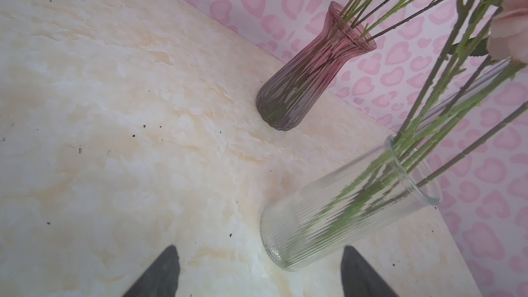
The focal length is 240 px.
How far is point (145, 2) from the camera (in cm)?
46.3
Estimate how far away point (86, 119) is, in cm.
27.4
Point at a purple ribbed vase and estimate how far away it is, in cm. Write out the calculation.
Location: (309, 71)
Edges: (261, 116), (351, 27)
Size in the image = √((351 − 261)² + (116 − 27)²) = 127 px
Actual size ≈ 21.1 cm
Distance from the camera = focal length × actual size ÷ size in the image = 240 × 21.1 ÷ 127 = 39.9 cm
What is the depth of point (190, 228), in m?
0.272
